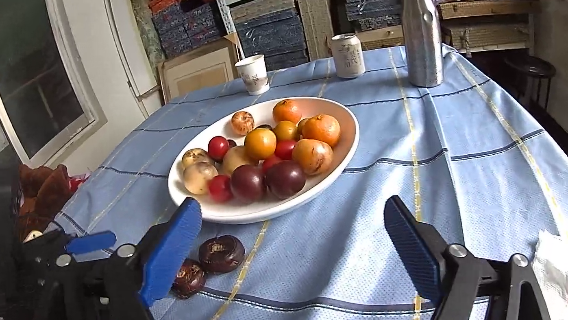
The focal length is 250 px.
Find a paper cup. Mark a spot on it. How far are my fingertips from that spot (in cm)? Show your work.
Where the fingertips would meet: pixel (295, 200), depth ~ 12.9 cm
Paper cup: pixel (253, 75), depth ~ 57.0 cm
Ahead = object depth - fingertip depth = 57.0 - 12.9 = 44.1 cm
Right of the fingertips ~ -9.4 cm
Down from the fingertips ~ -16.6 cm
Distance = sqrt(ahead**2 + right**2 + down**2) = sqrt(44.1**2 + (-9.4)**2 + (-16.6)**2) = 48.0 cm
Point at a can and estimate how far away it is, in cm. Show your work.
Location: (348, 56)
Edges: (342, 34), (353, 78)
Size in pixels = sqrt((353 - 342)**2 + (78 - 34)**2) = 45 px
Physical size ~ 9.6 cm
Depth = focal length * physical size / size in pixels = 250 * 9.6 / 45 = 53.3 cm
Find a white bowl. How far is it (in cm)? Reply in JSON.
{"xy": [312, 195], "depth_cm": 21.7}
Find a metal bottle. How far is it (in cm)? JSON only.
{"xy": [422, 28], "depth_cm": 35.7}
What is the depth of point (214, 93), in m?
0.701
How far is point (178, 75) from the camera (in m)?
1.515
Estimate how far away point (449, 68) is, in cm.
42.4
